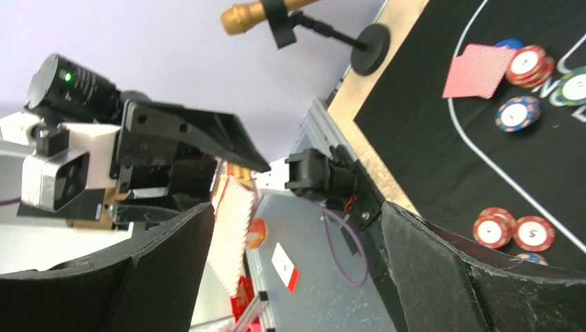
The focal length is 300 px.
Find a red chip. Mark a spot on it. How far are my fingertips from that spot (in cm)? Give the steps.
Where the fingertips would meet: pixel (294, 223), depth ≈ 14.8 cm
Red chip: pixel (533, 236), depth ≈ 33.4 cm
Ahead = object depth − fingertip depth = 33.4 − 14.8 = 18.6 cm
Right of the fingertips ≈ 26.7 cm
Down from the fingertips ≈ 4.9 cm
Total distance = √(ahead² + right² + down²) = √(18.6² + 26.7² + 4.9²) = 32.9 cm
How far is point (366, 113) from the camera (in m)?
0.625
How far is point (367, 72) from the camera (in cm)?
63.1
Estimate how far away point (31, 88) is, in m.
0.277
